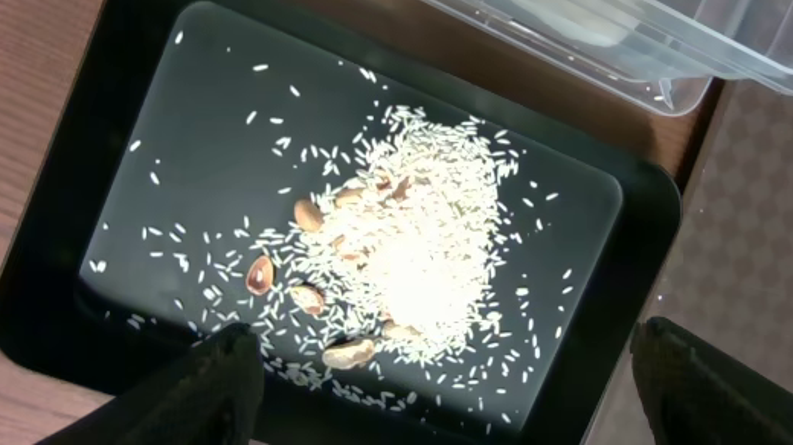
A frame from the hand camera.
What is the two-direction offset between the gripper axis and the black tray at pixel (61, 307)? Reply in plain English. To line the gripper up with the black tray at pixel (61, 307) in its own frame, it should move 185 mm to the left and 92 mm down.
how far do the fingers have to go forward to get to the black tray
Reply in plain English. Along the gripper's pointing direction, the black tray lies ahead of the fingertips by 114 mm.
